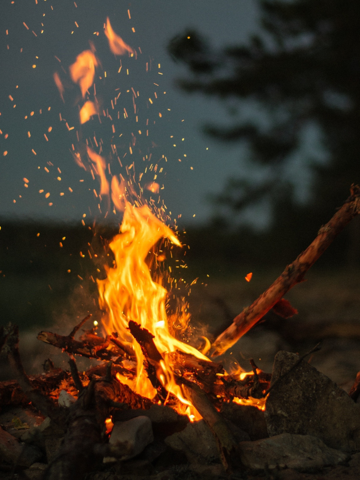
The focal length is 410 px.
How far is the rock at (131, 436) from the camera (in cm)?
236.1
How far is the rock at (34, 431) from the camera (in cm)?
260.9
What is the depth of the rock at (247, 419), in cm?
285.7
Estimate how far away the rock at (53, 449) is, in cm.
253.1
